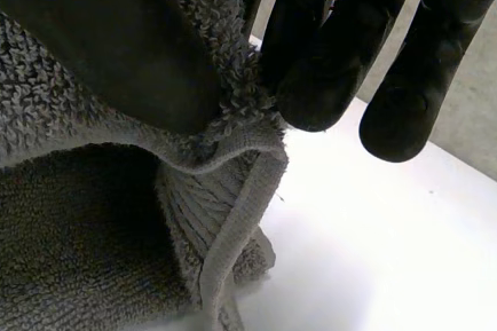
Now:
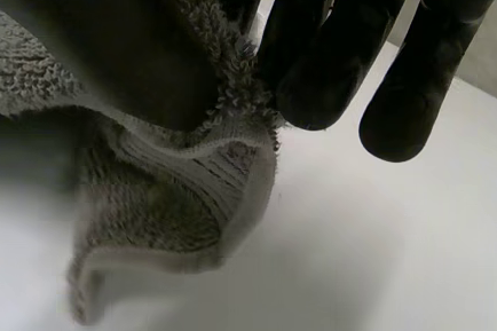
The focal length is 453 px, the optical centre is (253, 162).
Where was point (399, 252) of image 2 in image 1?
[288, 312]
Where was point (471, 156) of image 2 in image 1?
[393, 206]
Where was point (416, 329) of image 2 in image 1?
out of view
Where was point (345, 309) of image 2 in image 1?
out of view
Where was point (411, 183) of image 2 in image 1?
[320, 236]
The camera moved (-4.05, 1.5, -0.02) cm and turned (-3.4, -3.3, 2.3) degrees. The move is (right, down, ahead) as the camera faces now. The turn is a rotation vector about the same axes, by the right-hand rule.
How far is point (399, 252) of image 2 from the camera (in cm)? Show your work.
Same point in image 1: (288, 312)
Lens distortion: small
With the camera's turn undone = (288, 312) rotated by (3.4, 3.3, -2.3) degrees = (319, 282)
Disparity in x = 319 − 399 = -80 px
Pixels from centre = 319 − 253 = 66 px
Depth = (focal length × move right − pixels from centre × move ahead) / disparity = (453 × (-4.05) − 66 × (-0.02)) / (-80) = (-1834.65 − (-1.32)) / (-80) = -1833.33 / (-80) = 22.9 cm
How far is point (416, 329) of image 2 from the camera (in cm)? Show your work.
Same point in image 1: out of view, so can't triangulate
Depth ≈ 18.9 cm
